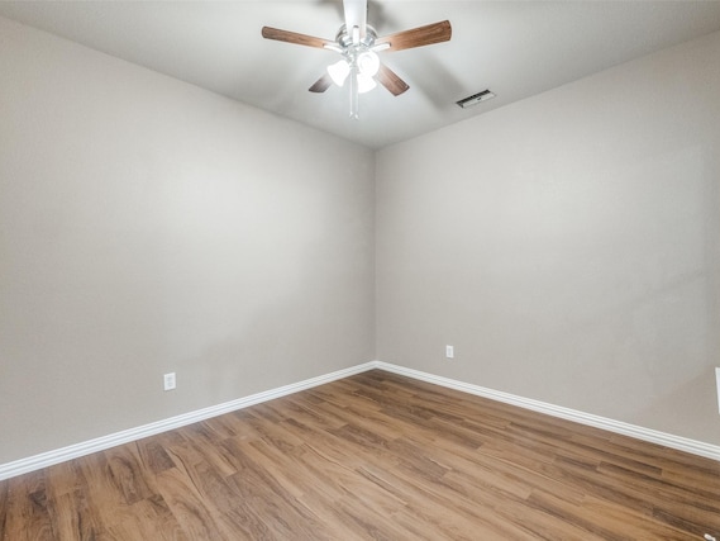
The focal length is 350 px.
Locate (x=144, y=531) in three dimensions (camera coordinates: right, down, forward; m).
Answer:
(-0.97, 1.18, 1.56)

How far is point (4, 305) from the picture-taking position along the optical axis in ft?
6.38

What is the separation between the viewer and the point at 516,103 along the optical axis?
291 centimetres

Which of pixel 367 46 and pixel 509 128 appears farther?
pixel 509 128

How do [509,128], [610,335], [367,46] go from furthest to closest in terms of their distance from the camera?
[509,128]
[610,335]
[367,46]

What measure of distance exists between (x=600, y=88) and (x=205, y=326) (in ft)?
11.3

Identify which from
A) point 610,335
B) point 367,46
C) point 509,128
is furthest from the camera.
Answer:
point 509,128

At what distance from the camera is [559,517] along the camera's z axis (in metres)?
1.62

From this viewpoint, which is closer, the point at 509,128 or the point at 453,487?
the point at 453,487

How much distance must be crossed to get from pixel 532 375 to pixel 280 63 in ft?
10.0

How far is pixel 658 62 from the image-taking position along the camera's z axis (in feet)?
7.39

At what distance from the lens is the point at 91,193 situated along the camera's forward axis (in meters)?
2.22

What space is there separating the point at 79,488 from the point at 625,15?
3975 mm

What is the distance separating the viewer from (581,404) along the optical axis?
8.49 ft

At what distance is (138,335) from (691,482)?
3.44 m

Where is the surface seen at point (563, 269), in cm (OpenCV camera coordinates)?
(157, -1, 268)

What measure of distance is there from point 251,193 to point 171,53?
1.09 metres

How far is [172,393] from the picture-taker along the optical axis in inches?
101

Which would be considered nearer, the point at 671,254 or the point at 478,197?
the point at 671,254

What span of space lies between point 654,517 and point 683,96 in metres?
2.40

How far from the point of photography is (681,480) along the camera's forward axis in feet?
6.14

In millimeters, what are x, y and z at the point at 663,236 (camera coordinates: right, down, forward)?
(1964, -221, 2242)

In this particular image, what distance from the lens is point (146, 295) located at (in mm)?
2433
